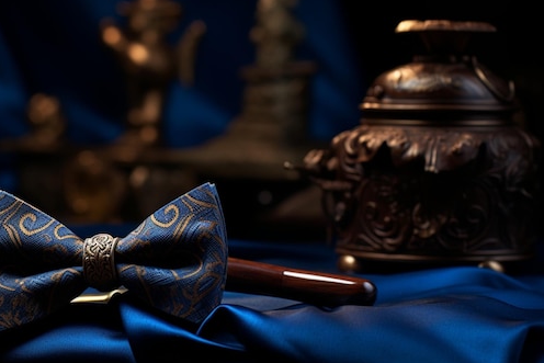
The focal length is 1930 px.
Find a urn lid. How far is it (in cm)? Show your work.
Pixel: (441, 80)
Edge pixels: (369, 88), (511, 81)
Size in pixels = √((511 - 369)² + (88 - 81)²) = 142 px
Physical size ≈ 7.6 cm
Depth = focal length × physical size / size in pixels = 1930 × 7.6 / 142 = 103.3 cm
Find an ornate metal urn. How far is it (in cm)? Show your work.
Pixel: (433, 165)
Edge pixels: (400, 268), (475, 22)
Size in pixels = √((475 - 400)² + (268 - 22)²) = 257 px
Physical size ≈ 13.6 cm
Depth = focal length × physical size / size in pixels = 1930 × 13.6 / 257 = 102.1 cm
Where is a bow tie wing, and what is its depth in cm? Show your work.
Pixel: (25, 264)
Edge pixels: (23, 324), (26, 203)
Size in pixels = √((26 - 23)² + (324 - 203)²) = 121 px
Physical size ≈ 5.3 cm
Depth = focal length × physical size / size in pixels = 1930 × 5.3 / 121 = 84.5 cm
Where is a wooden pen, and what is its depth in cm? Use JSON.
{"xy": [237, 269], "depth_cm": 89.0}
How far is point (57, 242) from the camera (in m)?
0.847
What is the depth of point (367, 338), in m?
0.814
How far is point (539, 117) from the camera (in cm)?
142.4
